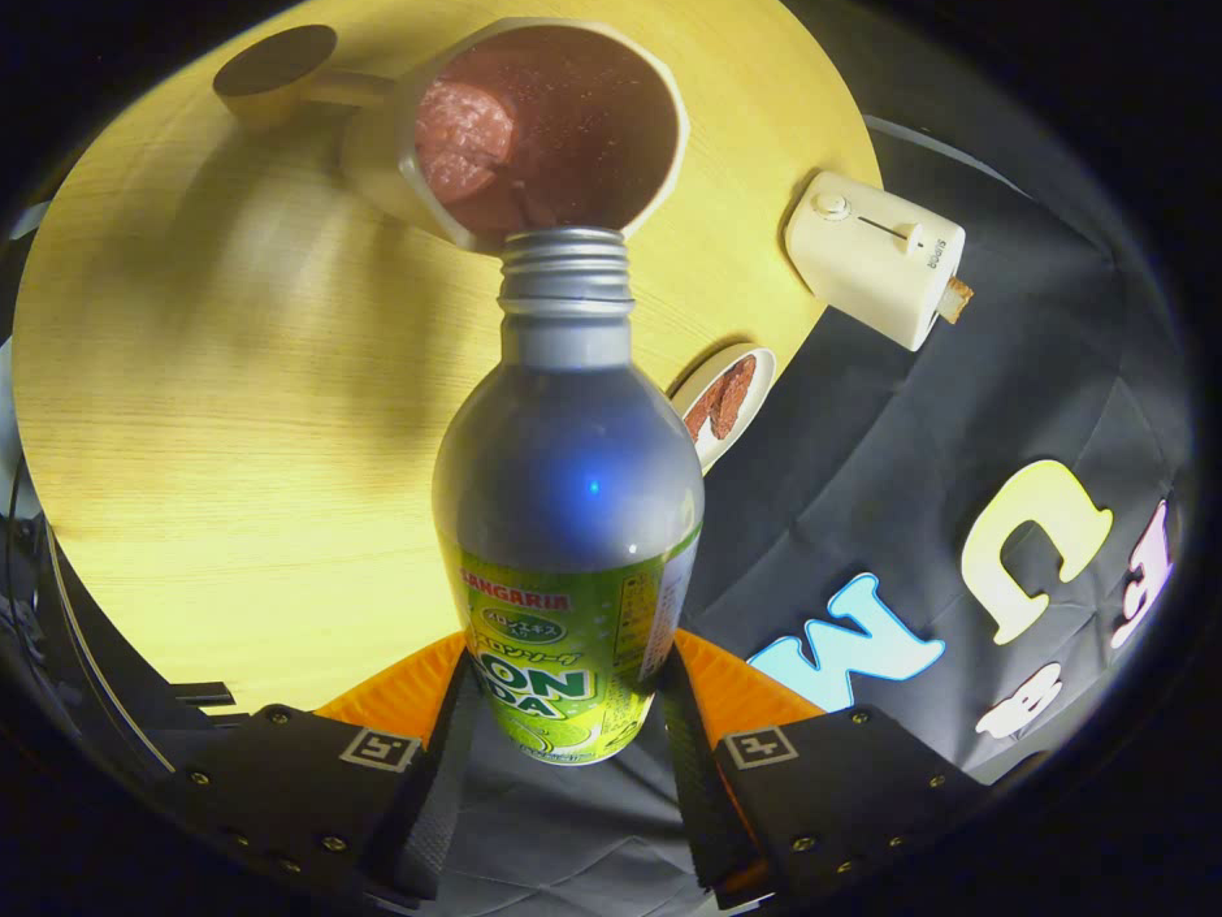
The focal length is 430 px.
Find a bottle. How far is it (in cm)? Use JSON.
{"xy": [568, 483], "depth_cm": 7.5}
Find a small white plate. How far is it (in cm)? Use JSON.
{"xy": [731, 355], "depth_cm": 40.1}
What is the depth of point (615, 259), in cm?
7.6
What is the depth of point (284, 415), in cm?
20.4
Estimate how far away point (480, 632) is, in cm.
9.9
